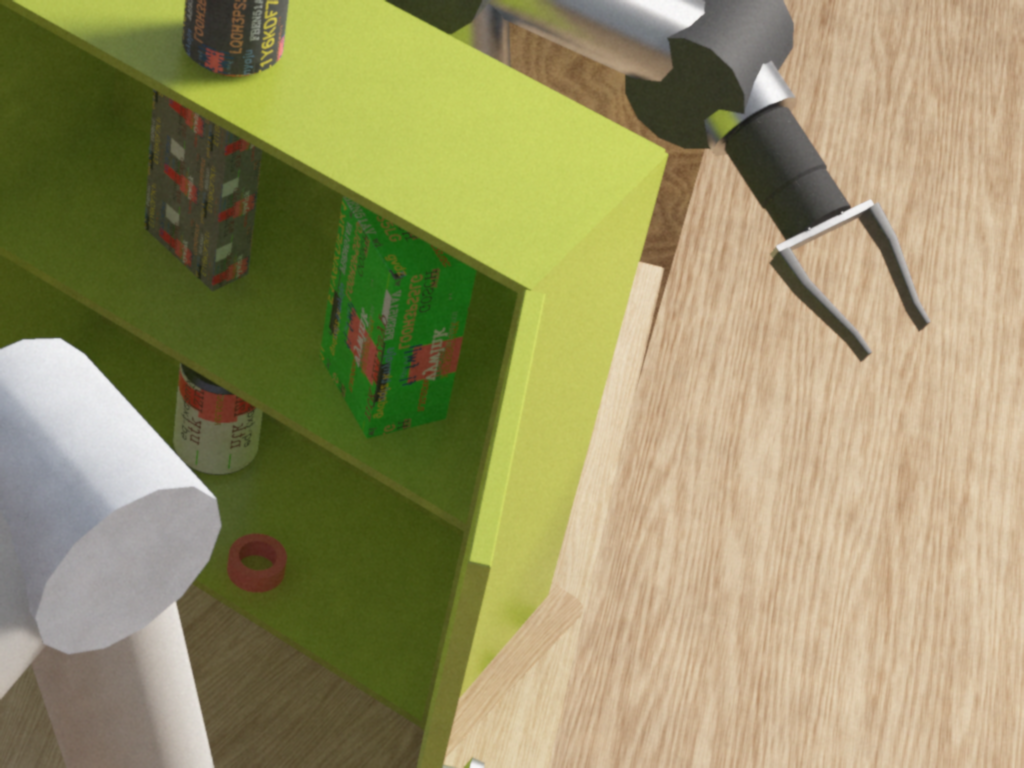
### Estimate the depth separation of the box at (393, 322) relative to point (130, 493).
0.62 metres.

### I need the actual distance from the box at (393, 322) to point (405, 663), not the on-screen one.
0.37 metres.

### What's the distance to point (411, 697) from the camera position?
1.95 metres.

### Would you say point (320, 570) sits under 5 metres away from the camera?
Yes.

